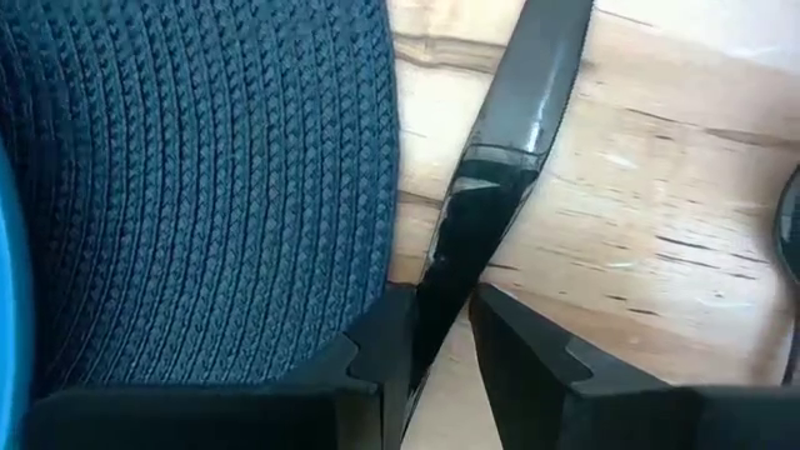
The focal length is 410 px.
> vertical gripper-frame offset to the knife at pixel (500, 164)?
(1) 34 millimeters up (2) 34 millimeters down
(1) 34 millimeters up
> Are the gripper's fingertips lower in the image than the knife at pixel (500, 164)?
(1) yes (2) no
(1) yes
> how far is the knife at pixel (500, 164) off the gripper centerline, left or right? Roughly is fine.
15 millimeters to the right.
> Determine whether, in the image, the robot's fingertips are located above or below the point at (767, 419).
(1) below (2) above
(2) above
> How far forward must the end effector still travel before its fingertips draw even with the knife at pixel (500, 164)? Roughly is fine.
7 millimeters.
